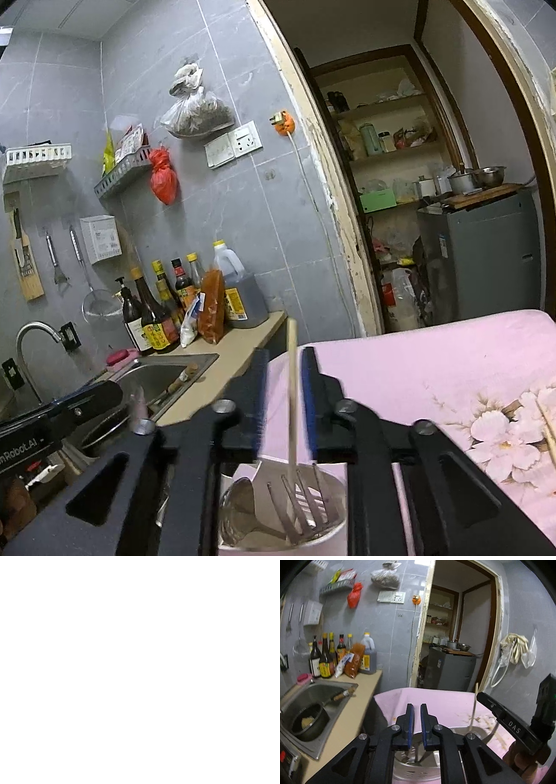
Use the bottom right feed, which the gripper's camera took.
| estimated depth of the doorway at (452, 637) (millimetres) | 1834 |
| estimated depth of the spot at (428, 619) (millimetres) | 1765 |
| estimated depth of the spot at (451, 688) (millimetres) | 1318 |
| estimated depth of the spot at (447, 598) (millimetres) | 1626 |
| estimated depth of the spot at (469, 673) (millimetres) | 1276 |
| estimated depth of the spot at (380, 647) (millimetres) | 647 |
